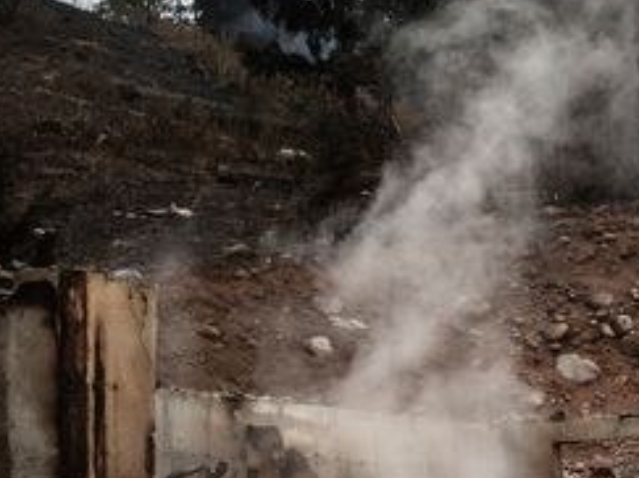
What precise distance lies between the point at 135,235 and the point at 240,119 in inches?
383

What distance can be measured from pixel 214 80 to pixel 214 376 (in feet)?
61.0

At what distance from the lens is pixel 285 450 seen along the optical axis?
32.4 ft

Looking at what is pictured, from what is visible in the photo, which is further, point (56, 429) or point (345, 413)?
point (345, 413)

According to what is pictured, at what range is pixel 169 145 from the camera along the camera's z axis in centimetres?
2379

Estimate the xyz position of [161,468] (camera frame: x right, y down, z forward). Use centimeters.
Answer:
(-89, 129, 803)

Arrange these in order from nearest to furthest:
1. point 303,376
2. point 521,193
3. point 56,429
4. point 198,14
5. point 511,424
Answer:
1. point 56,429
2. point 511,424
3. point 303,376
4. point 521,193
5. point 198,14

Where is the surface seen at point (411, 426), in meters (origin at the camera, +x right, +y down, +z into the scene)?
(0.75, 1.53, 11.69)

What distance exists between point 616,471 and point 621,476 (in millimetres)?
119

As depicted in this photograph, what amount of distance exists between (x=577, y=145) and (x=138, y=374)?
671 inches

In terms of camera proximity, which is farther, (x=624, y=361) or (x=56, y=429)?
(x=624, y=361)

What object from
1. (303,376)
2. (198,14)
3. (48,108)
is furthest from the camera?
(198,14)

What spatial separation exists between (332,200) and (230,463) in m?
9.49

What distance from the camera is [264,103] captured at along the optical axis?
29.2 metres

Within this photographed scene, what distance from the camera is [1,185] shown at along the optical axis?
15141mm

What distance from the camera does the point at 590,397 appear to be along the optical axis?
1663 cm

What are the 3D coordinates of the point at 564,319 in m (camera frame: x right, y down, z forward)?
(3.03, 0.99, 17.77)

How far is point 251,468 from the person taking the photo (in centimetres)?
939

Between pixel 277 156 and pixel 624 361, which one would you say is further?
pixel 277 156

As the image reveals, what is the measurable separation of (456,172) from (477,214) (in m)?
0.64

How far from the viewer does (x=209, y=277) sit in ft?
53.5

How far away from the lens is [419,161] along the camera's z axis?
1888 centimetres

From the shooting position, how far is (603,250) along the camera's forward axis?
1892 cm
